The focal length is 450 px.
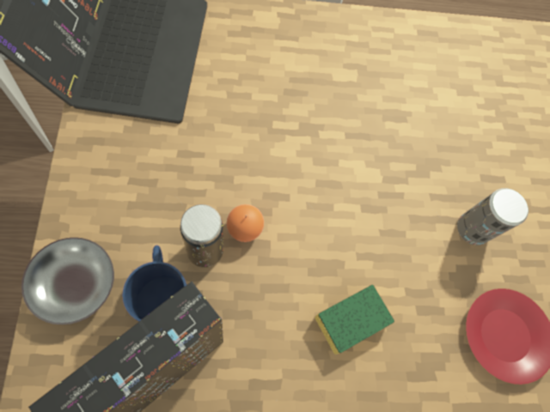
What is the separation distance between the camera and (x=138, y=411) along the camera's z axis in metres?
0.66

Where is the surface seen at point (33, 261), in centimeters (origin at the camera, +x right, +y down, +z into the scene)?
(-38.5, 8.9, 72.6)

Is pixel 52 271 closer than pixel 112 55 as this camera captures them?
Yes

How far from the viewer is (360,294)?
74.9 cm

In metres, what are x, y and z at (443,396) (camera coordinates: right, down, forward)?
(0.275, 0.312, 0.740)

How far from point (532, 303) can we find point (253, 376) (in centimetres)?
50.0

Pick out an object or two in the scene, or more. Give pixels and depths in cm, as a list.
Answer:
- laptop [107, 51]: 90.1 cm
- plate [510, 336]: 78.4 cm
- bowl [68, 281]: 74.3 cm
- can [492, 216]: 74.2 cm

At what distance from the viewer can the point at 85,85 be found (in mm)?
868

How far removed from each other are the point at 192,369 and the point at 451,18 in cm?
93.4

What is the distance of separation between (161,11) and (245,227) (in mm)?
521

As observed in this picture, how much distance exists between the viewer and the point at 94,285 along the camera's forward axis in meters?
0.74

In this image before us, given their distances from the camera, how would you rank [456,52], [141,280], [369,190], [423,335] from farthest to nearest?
[456,52], [369,190], [423,335], [141,280]

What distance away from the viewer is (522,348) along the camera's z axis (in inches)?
30.64

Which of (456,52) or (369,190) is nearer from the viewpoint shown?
(369,190)

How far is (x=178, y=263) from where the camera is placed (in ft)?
2.54

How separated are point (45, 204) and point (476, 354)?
776mm

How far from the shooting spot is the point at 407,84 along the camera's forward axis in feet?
3.16

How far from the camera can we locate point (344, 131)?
905 mm
